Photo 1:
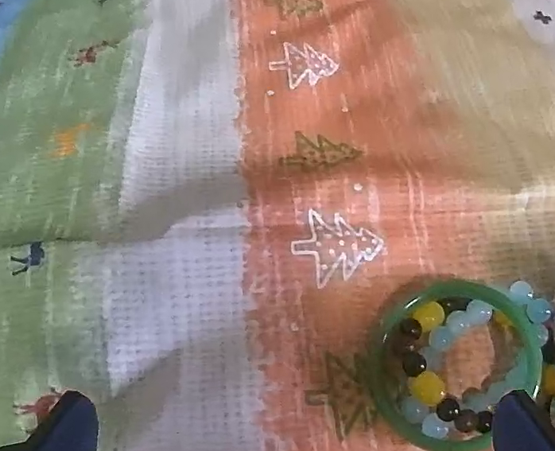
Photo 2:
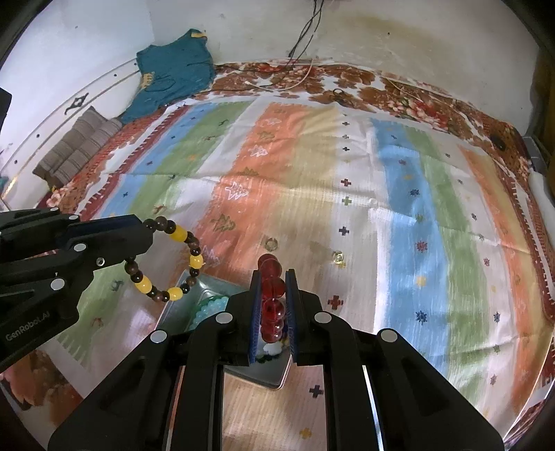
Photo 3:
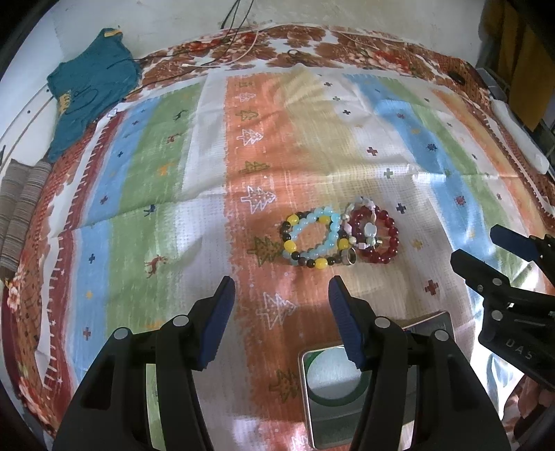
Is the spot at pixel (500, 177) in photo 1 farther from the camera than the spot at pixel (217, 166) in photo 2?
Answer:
No.
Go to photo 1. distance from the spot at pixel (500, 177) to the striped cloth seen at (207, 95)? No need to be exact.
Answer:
Approx. 0.17 metres.
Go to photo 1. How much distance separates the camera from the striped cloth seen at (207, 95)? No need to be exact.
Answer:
Approx. 0.28 metres.
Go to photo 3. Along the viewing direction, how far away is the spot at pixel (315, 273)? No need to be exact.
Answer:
Approx. 0.23 metres.
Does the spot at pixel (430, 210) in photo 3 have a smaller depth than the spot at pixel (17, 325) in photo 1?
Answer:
No.
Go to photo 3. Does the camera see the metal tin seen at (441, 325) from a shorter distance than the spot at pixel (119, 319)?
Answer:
Yes.
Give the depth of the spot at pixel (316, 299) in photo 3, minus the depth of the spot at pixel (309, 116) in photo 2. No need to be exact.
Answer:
-0.32 metres.
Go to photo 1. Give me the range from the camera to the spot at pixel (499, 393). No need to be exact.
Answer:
Approx. 0.19 metres.
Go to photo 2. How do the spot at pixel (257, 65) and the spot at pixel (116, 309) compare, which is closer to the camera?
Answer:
The spot at pixel (116, 309).
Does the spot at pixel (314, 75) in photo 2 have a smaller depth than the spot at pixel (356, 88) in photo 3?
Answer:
No.
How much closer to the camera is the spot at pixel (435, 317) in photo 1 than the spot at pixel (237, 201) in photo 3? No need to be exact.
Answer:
0.06 metres.
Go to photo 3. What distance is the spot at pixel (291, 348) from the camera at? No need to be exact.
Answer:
Approx. 0.19 metres.
